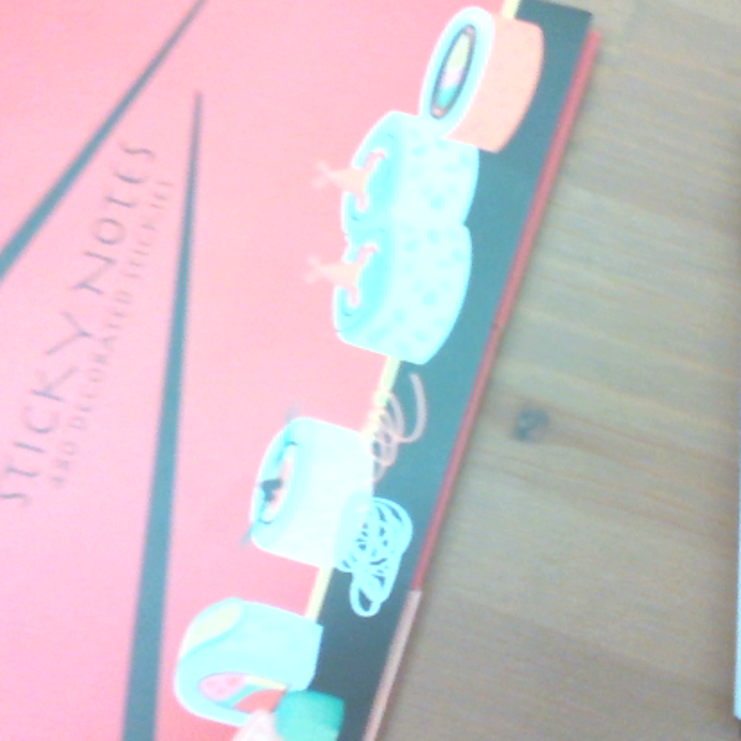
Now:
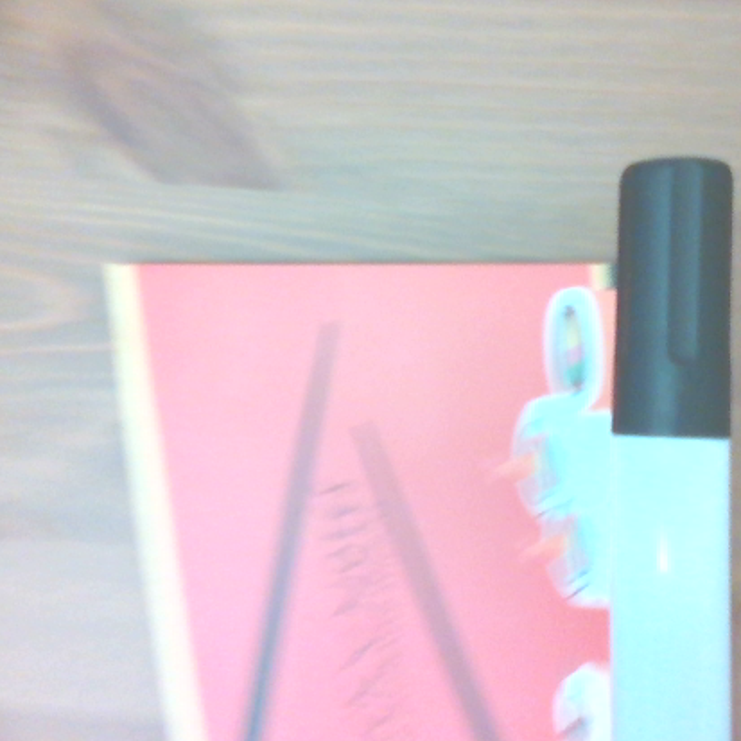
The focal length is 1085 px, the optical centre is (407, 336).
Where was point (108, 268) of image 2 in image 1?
out of view
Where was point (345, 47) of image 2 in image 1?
out of view
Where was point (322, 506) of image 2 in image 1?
[124, 174]
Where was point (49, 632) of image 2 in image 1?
out of view
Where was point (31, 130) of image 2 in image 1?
out of view
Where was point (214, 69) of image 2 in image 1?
out of view
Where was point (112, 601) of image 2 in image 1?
out of view
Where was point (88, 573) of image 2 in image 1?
out of view
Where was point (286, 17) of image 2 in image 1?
out of view
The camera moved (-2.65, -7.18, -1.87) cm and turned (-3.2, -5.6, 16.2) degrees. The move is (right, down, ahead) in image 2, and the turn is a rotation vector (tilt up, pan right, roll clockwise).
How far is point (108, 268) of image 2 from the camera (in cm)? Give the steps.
Match in image 1: out of view, so can't triangulate
Depth by eye ≈ 25.7 cm
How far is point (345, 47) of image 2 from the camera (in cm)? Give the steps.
Match in image 1: out of view, so can't triangulate
Depth by eye ≈ 24.9 cm
